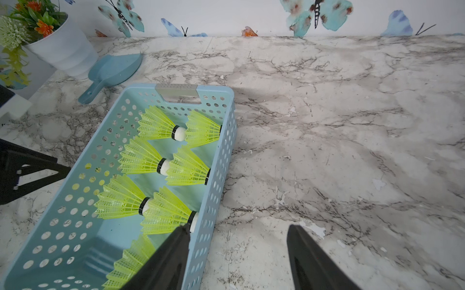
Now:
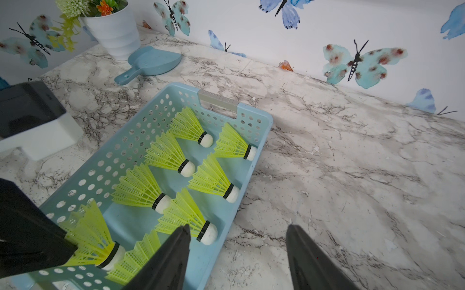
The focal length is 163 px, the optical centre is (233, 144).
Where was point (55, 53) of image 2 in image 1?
[19, 91]
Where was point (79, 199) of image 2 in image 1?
[65, 225]
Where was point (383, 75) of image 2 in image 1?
[350, 9]
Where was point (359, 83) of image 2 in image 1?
[327, 27]
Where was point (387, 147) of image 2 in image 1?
[366, 85]
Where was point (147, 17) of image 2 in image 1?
[98, 25]
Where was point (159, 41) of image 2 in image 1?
[117, 47]
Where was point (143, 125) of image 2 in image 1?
[110, 137]
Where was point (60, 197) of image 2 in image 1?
[43, 228]
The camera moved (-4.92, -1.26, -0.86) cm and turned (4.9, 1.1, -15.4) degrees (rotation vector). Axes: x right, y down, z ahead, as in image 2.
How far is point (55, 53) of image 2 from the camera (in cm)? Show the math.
In image 1: (19, 91)
Lens distortion: small, but non-square pixels can throw off triangulation
Depth by eye ≈ 51.5 cm
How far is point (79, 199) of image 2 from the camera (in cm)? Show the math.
In image 1: (65, 225)
Lens distortion: small
Corrected for the turn = (65, 225) rotated by (-4.9, -1.1, 15.4) degrees = (34, 193)
Parallax in x = 34 - 79 = -45 px
Pixels from centre = 34 - 233 = -199 px
Depth = (focal length * move right - pixels from centre * move ahead) / parallax = (163 * (-4.92) - (-199) * (-0.86)) / (-45) = (-801.96 - 171.14) / (-45) = -973.1 / (-45) = 21.6 cm
